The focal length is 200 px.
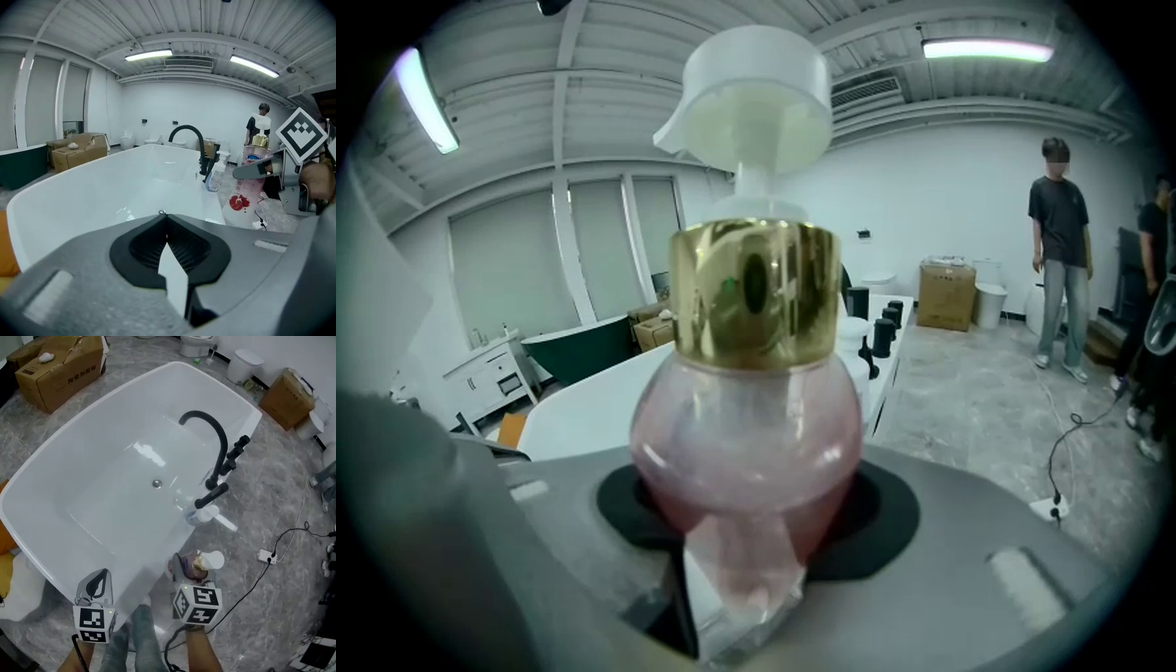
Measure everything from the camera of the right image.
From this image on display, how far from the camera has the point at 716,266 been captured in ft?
0.18

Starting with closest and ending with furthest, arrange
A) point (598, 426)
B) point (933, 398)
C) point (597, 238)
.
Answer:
point (598, 426)
point (933, 398)
point (597, 238)

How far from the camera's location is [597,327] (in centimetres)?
183.9

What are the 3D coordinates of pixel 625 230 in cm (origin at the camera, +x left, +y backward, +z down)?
(198.2, -245.0, -158.5)

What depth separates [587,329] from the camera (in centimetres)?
177.2

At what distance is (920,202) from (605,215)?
4.36 meters

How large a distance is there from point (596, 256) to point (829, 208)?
3580mm

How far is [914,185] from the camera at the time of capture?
6.008 feet

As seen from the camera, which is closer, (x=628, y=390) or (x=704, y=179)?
(x=628, y=390)

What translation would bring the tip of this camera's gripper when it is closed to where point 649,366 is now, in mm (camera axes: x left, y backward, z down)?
(409, -595, 62)

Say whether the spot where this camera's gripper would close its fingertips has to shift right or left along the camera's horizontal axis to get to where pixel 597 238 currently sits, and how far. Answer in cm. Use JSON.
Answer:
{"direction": "left", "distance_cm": 224.6}

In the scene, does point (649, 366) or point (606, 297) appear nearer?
point (649, 366)

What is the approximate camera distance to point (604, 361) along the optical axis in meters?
1.94

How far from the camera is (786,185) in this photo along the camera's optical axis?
3.08 meters

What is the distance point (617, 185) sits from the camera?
219.3cm

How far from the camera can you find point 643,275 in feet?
8.74

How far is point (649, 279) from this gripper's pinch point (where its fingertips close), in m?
3.21

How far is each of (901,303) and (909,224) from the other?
8.801 ft

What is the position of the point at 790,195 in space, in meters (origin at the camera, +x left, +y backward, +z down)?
(-0.598, -3.092, -2.525)

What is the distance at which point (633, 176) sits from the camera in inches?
88.90

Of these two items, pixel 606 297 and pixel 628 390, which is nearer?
pixel 628 390

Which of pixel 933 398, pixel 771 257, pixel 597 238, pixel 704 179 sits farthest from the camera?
pixel 704 179

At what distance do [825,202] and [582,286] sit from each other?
3782mm

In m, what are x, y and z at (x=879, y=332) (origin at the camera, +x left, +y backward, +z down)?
(-0.281, -0.413, -0.007)

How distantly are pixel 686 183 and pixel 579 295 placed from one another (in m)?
2.46

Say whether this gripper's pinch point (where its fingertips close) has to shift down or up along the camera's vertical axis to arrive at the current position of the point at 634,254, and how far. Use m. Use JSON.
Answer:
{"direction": "up", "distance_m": 1.276}

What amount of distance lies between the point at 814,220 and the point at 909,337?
2.43 m
